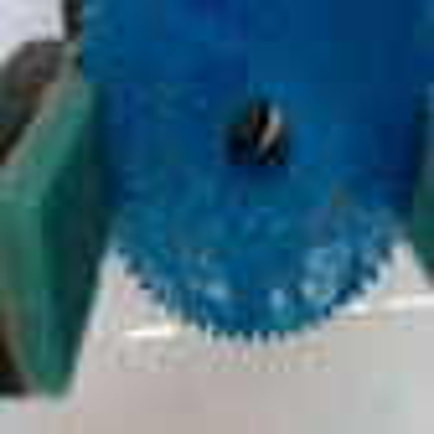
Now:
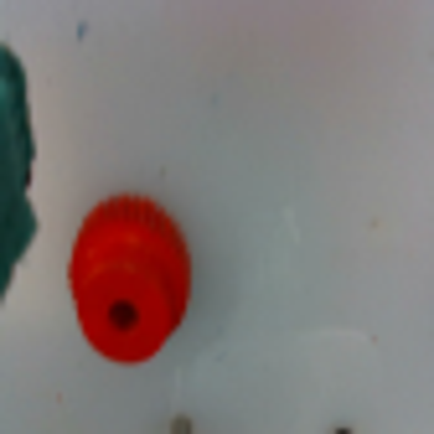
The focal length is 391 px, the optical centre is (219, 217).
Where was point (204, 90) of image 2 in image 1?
out of view
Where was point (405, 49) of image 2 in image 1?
out of view
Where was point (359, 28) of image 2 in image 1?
out of view
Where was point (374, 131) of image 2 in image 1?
out of view
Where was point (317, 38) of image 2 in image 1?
out of view
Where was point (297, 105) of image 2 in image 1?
out of view
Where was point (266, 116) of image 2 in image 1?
out of view
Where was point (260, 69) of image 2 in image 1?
out of view
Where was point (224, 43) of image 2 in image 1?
out of view
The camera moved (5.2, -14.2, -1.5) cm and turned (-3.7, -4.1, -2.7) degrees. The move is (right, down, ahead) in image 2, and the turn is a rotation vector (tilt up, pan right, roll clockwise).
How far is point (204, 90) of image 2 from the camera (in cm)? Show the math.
In image 1: out of view, so can't triangulate
Depth by eye ≈ 28.1 cm
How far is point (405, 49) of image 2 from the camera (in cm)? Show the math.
In image 1: out of view, so can't triangulate
Depth by eye ≈ 26.8 cm
